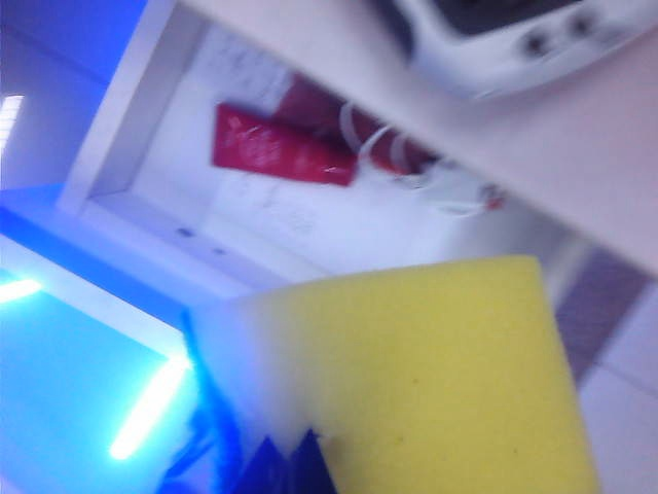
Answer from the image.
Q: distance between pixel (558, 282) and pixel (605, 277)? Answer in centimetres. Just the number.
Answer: 79.4
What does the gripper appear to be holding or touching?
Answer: It appears to be holding a yellow foam block that looks like a sponge.
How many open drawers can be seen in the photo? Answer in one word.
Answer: One
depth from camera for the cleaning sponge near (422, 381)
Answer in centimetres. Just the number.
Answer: 11.4
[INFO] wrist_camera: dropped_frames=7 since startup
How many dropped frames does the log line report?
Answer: The log line reports 7 dropped frames.
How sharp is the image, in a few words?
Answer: Blurry and slightly out of focus
